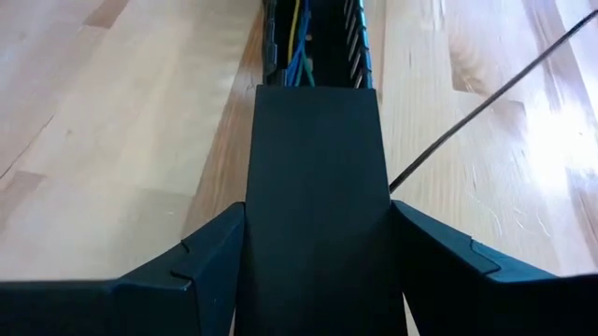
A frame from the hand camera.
Depth reading at the point at x=73, y=207?
A. 22.8 centimetres B. 14.7 centimetres
B
Depth reading at the point at x=228, y=242?
A. 2.0 centimetres B. 7.7 centimetres C. 14.9 centimetres D. 3.9 centimetres
B
Depth reading at the point at x=104, y=28?
A. 36.7 centimetres B. 20.1 centimetres C. 11.0 centimetres D. 67.2 centimetres
B
